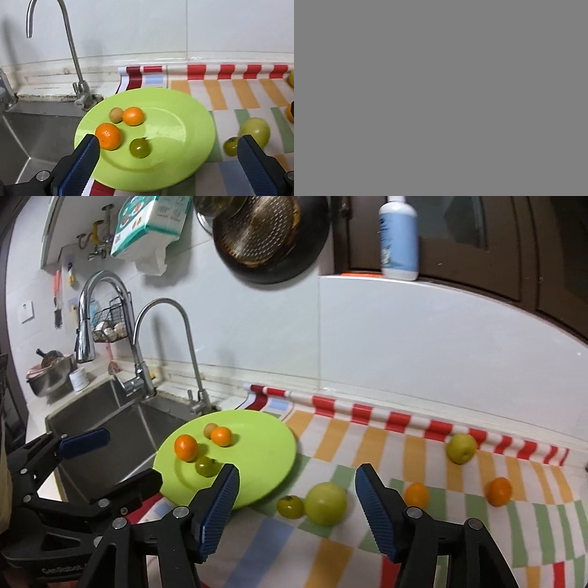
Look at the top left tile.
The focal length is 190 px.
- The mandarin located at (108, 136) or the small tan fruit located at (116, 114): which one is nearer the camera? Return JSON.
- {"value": "mandarin"}
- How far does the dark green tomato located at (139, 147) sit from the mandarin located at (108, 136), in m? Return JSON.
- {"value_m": 0.048}
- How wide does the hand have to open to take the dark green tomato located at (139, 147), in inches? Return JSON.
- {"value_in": 1.1}
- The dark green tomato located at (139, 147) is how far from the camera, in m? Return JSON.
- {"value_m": 0.251}
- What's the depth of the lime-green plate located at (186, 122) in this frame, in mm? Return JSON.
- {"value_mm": 313}
